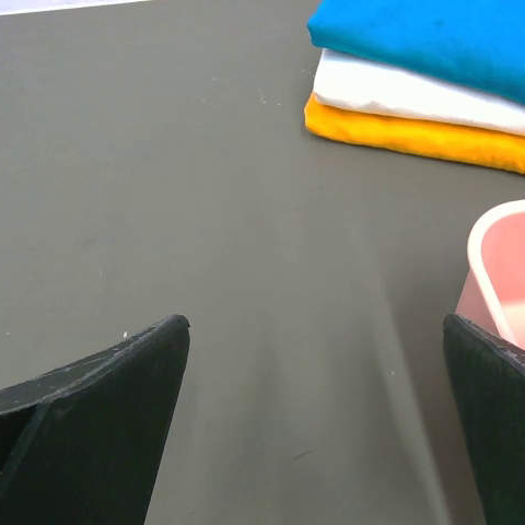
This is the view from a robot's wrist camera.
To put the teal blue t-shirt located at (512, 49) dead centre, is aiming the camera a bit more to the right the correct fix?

yes

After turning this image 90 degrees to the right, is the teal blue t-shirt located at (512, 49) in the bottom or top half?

bottom

